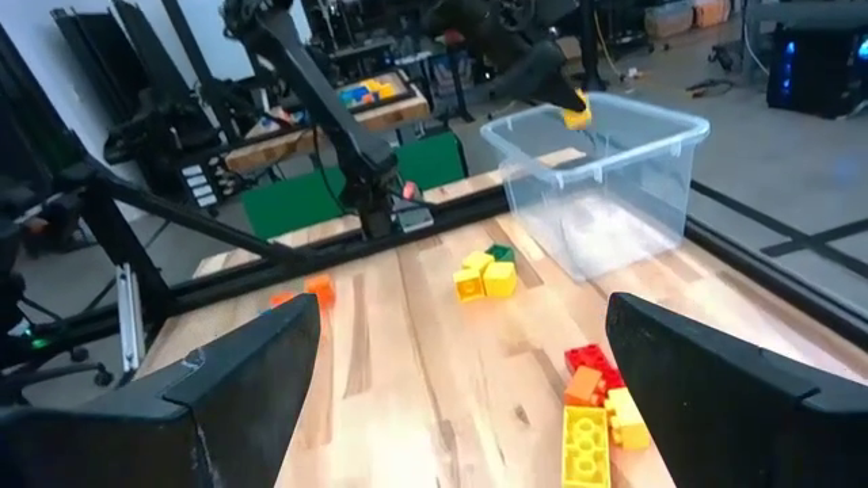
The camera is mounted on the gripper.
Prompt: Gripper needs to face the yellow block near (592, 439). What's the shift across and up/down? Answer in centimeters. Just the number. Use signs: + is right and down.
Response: [10.9, 19.8]

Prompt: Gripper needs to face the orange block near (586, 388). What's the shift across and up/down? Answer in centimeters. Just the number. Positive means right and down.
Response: [11.3, 17.7]

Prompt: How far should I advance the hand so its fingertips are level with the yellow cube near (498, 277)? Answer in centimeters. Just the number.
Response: 37.6

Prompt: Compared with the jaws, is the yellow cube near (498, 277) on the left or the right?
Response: right

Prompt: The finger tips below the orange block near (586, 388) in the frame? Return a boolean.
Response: False

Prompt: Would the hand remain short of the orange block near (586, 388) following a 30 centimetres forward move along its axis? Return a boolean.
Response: False

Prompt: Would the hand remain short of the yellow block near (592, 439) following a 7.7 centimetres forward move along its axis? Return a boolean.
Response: True

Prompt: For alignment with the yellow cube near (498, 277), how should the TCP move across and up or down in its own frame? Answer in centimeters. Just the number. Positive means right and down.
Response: [6.6, 16.5]

